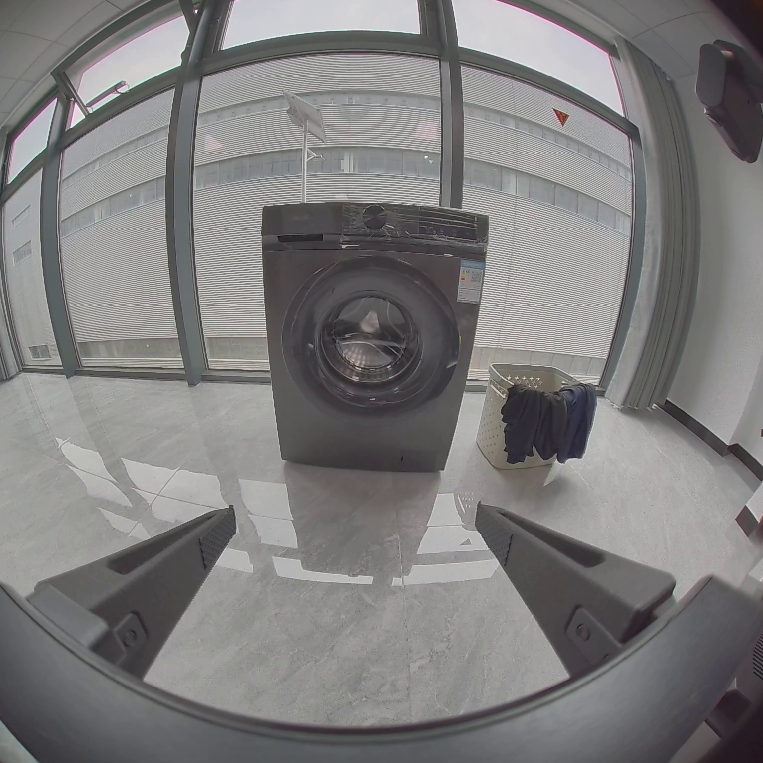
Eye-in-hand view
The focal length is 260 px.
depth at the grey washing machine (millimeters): 633
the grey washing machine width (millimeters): 575
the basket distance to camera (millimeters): 964
